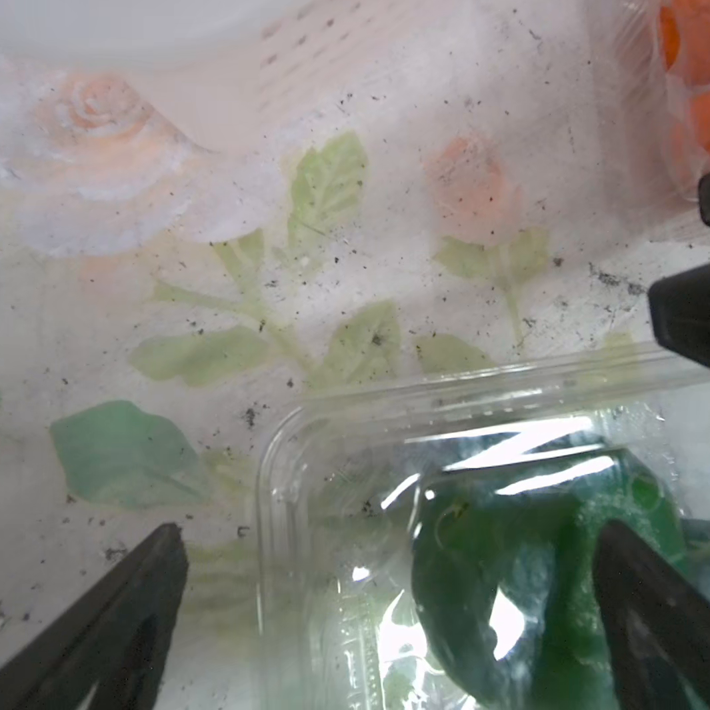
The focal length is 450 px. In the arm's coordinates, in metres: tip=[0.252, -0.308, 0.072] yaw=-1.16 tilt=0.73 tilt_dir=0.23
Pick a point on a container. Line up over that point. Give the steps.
Container: at (367, 453)
Where the gripper would land: (367, 500)
Gap right in the image ≈ 0.000 m
Gap up in the image ≈ 0.014 m
Image right, in the arm's axes = (cos(yaw), sin(yaw)) = (cos(-1.16), sin(-1.16)) = (0.399, -0.917)
Image up, in the arm's axes = (-sin(yaw), cos(yaw)) = (0.917, 0.399)
Move = gap right × image right + gap up × image up = 0.000 × (0.399, -0.917) + 0.014 × (0.917, 0.399) = (0.013, 0.006) m
New position = tip + move = (0.252, -0.308) + (0.013, 0.006) = (0.265, -0.302) m
Length of the move = √(0.013² + 0.006²) = 0.014 m
Already lined up (within 0.02 m)? 0.014 < 0.02, so yes
